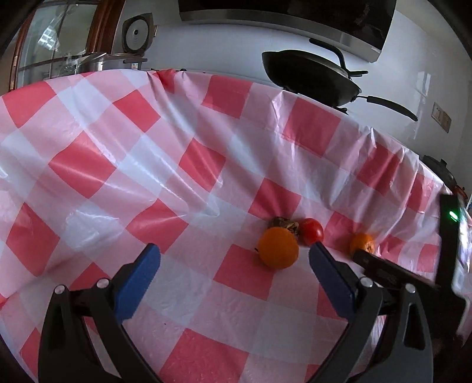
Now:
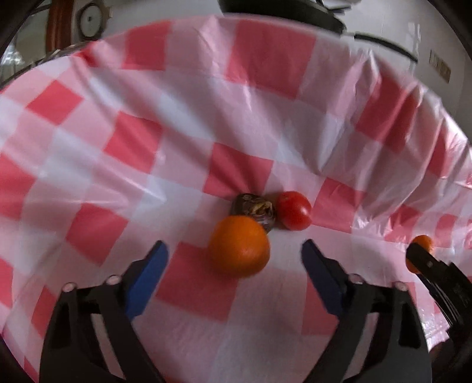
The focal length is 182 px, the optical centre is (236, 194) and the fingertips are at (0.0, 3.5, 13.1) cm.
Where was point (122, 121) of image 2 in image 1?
[194, 146]
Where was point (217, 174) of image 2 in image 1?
[260, 200]
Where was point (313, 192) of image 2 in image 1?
[324, 221]
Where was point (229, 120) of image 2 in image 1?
[279, 165]
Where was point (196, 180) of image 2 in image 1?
[244, 203]
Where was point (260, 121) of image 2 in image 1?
[297, 168]
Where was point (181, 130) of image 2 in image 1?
[242, 165]
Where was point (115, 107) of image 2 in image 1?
[189, 133]
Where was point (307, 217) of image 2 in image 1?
[320, 238]
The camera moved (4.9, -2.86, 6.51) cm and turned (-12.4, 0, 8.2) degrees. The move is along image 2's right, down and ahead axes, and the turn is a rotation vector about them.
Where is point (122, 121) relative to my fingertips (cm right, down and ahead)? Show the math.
In image 1: (194, 146)
Lens distortion: too large to triangulate
Depth ≈ 14.9 cm
Right of the camera ≈ -11.6 cm
Down from the camera ≈ -7.5 cm
Offset = (right, down, depth) - fingertips = (-11.6, -7.5, 14.9) - (0.0, 3.5, 13.1) = (-11.6, -11.0, 1.8) cm
Would the fingertips close on that exact spot? no
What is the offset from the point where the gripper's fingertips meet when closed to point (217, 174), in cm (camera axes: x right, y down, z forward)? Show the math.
In image 1: (260, 200)
Lens distortion: small
Without the rotation = (260, 200) rotated by (12.4, 0, -8.2) degrees = (258, 157)
Disparity in x = 258 - 217 = 41 px
Pixels from centre = 258 - 236 = 22 px
Depth = (focal length · move right - pixels from centre · move ahead) / disparity = (182 · 4.9 - 22 · 6.51) / 41 = (891.8 - 143.22) / 41 = 748.58 / 41 = 18.3 cm
Right of the camera = (x - centre x) · depth / focal length = (217 - 236) · 18.3 / 182 = -1.9 cm
Down from the camera = (y - centre y) · depth / focal length = (174 - 194) · 18.3 / 182 = -2.0 cm
Offset = (right, down, depth) - fingertips = (-1.9, -2.0, 18.3) - (0.0, 3.5, 13.1) = (-1.9, -5.5, 5.2) cm
Would the fingertips close on that exact spot? no
